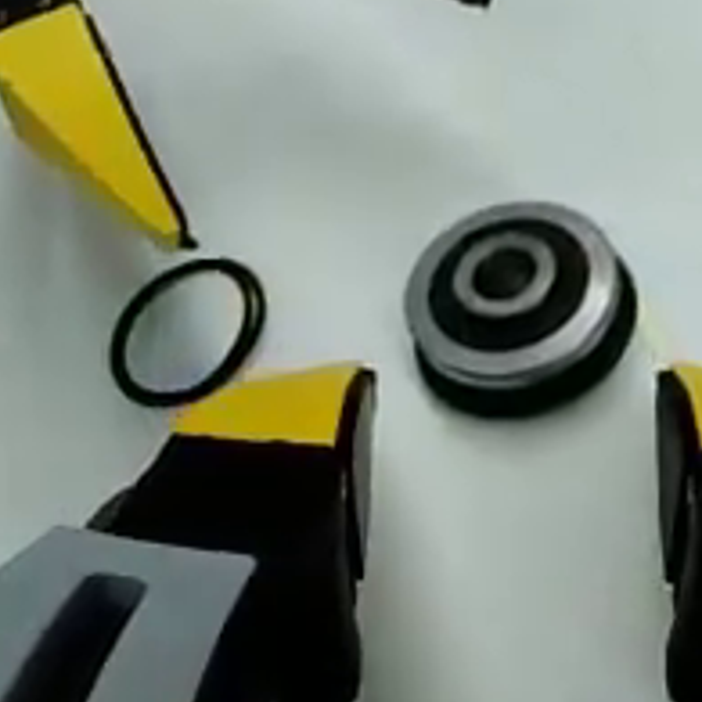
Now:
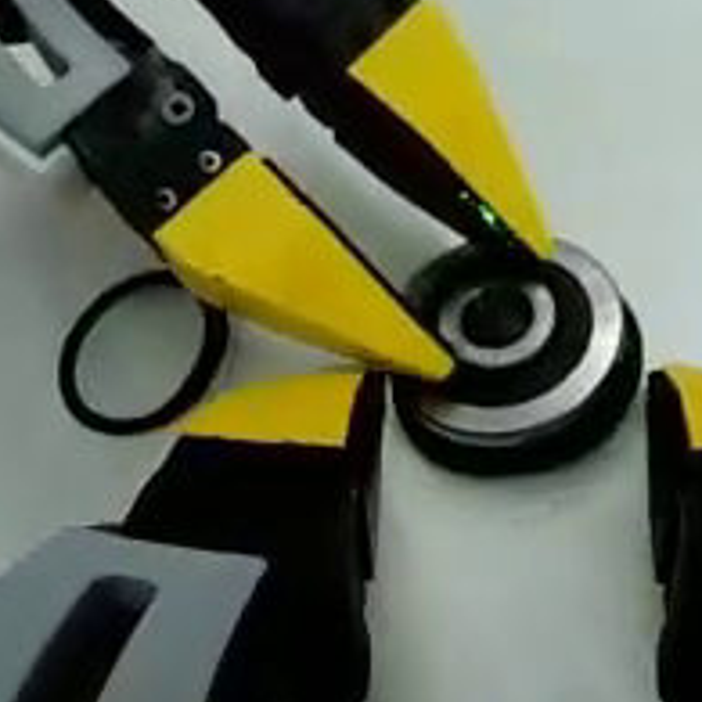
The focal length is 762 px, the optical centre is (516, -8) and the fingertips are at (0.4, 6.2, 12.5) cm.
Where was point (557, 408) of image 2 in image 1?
[558, 350]
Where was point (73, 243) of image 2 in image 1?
[122, 231]
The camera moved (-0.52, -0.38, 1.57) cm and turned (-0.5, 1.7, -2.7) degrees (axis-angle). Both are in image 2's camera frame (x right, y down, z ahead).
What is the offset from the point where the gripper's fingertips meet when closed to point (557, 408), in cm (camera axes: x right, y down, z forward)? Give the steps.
In image 1: (558, 350)
Lens distortion: too large to triangulate
Estimated depth ≈ 10.4 cm
Right of the camera ≈ 0.6 cm
Down from the camera ≈ 6.4 cm
Offset = (right, down, depth) - fingertips = (0.6, 6.4, 10.4) - (0.4, 6.2, 12.5) = (0.2, 0.2, -2.1) cm
If I closed now, would that point be between the fingertips? yes
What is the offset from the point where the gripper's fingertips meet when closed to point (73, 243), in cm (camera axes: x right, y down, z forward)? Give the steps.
In image 1: (122, 231)
Lens distortion: too large to triangulate
Estimated depth ≈ 17.2 cm
Right of the camera ≈ -11.9 cm
Down from the camera ≈ 6.7 cm
Offset = (right, down, depth) - fingertips = (-11.9, 6.7, 17.2) - (0.4, 6.2, 12.5) = (-12.3, 0.5, 4.7) cm
If I closed now, would that point be between the fingertips? no
